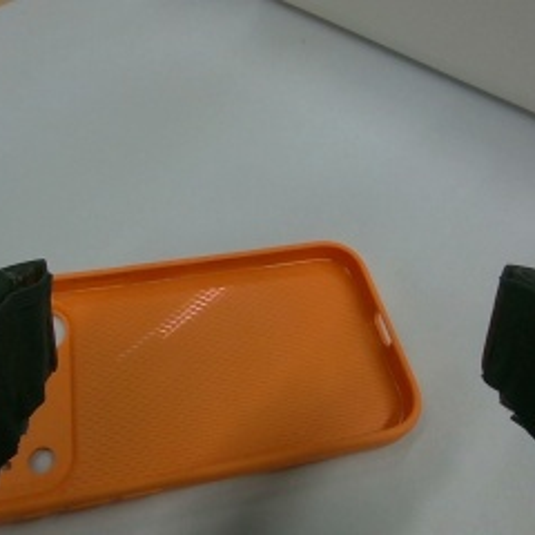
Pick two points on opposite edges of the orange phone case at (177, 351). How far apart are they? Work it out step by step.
Physical size ≈ 7.5 cm
Edge pixels: (160, 265), (203, 481)
Size in the image = sqrt((203 - 160)^2 + (481 - 265)^2) = 220 px
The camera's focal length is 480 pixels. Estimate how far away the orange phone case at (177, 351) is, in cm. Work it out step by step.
Depth = focal length * physical size / size in the image = 480 * 7.5 / 220 = 16.4 cm
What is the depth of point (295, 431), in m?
0.151
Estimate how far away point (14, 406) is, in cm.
7.7
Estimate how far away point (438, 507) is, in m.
0.141
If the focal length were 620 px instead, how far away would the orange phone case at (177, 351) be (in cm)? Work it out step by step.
Depth = focal length * physical size / size in the image = 620 * 7.5 / 220 = 21.1 cm
